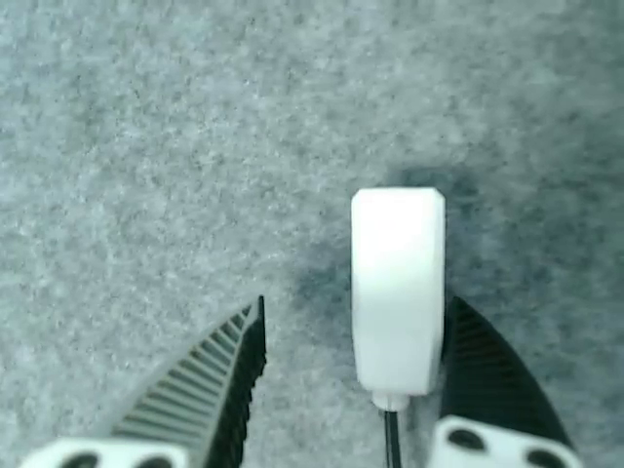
### How far back from the lens is pixel (284, 178) (cm)? Just the number.
13.5

### How far back from the lens is pixel (321, 229) (cm)? Just the number.
13.3

### How far back from the lens is pixel (236, 70) (cm)? Just the number.
13.5

